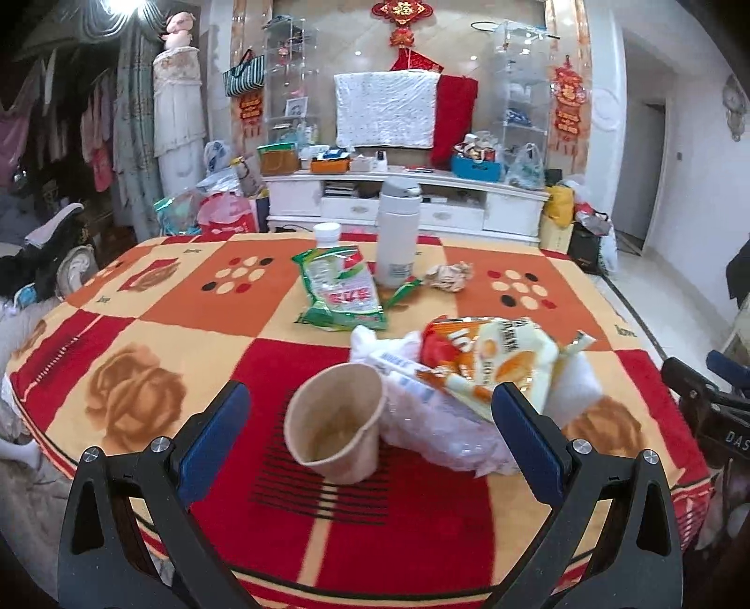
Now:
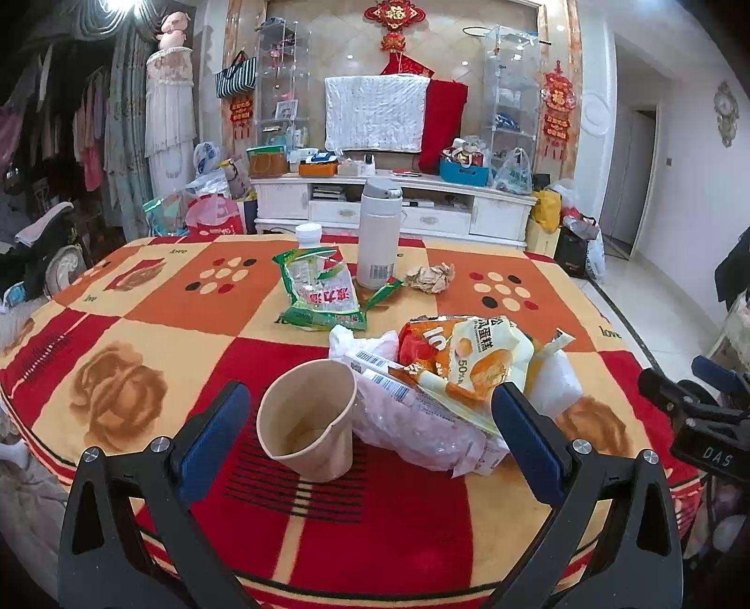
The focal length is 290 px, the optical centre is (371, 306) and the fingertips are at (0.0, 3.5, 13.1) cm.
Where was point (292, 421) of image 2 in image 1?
[319, 425]
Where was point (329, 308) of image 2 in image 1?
[349, 307]
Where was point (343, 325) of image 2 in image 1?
[364, 326]
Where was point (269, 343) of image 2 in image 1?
[289, 344]
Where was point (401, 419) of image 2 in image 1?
[427, 420]
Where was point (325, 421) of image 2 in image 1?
[353, 425]
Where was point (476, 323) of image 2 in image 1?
[500, 325]
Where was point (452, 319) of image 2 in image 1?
[476, 320]
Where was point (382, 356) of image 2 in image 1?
[406, 358]
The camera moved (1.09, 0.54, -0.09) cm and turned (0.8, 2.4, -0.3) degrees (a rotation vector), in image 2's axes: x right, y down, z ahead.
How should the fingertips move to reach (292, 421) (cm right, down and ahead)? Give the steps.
In image 1: (319, 425)
Lens distortion: too large to triangulate
Depth by eye: about 21.1 cm
Right of the camera: about -6.2 cm
Down from the camera: about 9.1 cm
Offset = (right, down, depth) - fingertips = (-6.2, 9.1, 21.1) - (0.0, 3.5, 13.1) = (-6.2, 5.6, 8.0) cm
Between the fingers? no
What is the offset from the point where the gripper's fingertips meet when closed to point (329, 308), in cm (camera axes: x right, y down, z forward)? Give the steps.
In image 1: (349, 307)
Lens distortion: small
Without the rotation = (349, 307) rotated by (-0.8, -2.4, 0.3) degrees = (337, 311)
Parallax in x = 337 - 329 = 8 px, too small to triangulate
Depth by eye: about 38.0 cm
Right of the camera = (x - centre x) * depth / focal length = (329 - 371) * 38.0 / 290 = -5.5 cm
Down from the camera = (y - centre y) * depth / focal length = (308 - 306) * 38.0 / 290 = 0.3 cm
Offset = (right, down, depth) - fingertips = (-5.5, 0.3, 38.0) - (0.0, 3.5, 13.1) = (-5.5, -3.2, 24.9) cm
Between the fingers? no
